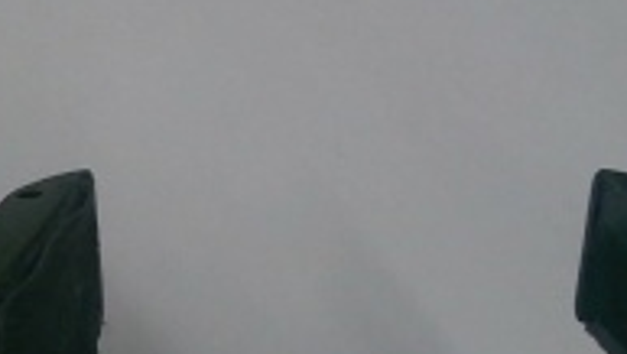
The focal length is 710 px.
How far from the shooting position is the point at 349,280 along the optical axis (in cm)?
16.4

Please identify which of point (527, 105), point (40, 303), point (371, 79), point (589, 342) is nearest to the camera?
point (40, 303)

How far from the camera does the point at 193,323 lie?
0.140 m

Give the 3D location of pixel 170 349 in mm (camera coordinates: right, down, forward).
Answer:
(-28, 33, 135)

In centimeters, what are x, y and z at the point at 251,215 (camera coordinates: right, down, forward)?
(-1.4, 0.9, 16.2)

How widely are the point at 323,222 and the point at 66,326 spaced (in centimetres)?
9.5

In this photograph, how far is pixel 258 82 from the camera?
7.38 inches

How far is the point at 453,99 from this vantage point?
8.79 inches

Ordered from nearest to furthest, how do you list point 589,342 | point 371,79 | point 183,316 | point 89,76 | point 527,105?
point 183,316 → point 89,76 → point 589,342 → point 371,79 → point 527,105

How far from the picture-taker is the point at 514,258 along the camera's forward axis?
194 mm

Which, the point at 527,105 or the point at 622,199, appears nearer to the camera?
the point at 622,199

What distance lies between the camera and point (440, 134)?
21.0 centimetres

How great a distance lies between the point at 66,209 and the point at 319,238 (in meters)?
0.089

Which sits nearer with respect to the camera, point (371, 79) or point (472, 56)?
point (371, 79)

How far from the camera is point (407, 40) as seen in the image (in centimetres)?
23.0

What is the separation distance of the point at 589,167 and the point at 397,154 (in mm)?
77

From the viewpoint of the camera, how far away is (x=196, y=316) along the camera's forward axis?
142mm

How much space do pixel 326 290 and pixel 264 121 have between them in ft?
0.156

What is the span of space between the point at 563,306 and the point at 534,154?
5.3cm

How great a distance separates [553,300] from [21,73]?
146 mm

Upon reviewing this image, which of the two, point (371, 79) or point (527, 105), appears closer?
point (371, 79)

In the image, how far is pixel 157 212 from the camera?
0.496 ft

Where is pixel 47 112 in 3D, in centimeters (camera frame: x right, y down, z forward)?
(-5.9, -1.4, 15.2)
